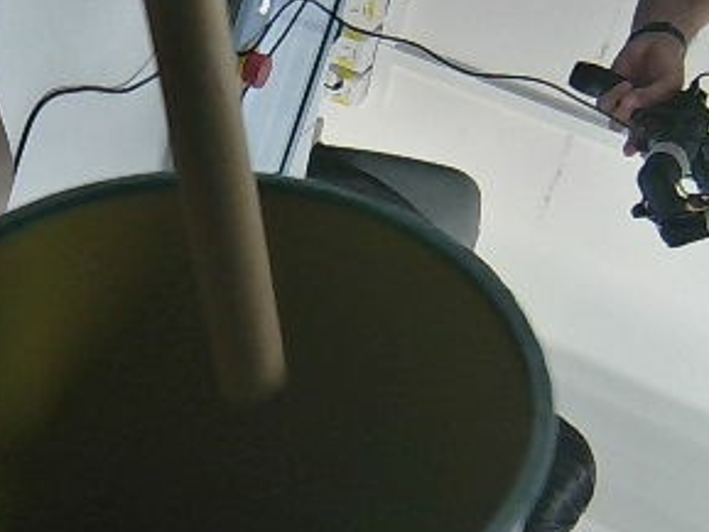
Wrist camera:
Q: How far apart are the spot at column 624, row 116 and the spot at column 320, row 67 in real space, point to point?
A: 328 mm
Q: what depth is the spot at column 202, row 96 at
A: 131 mm
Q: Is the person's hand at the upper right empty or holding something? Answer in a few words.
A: Holding something
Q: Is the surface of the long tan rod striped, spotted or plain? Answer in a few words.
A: Plain
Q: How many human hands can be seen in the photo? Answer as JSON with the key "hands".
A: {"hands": 1}
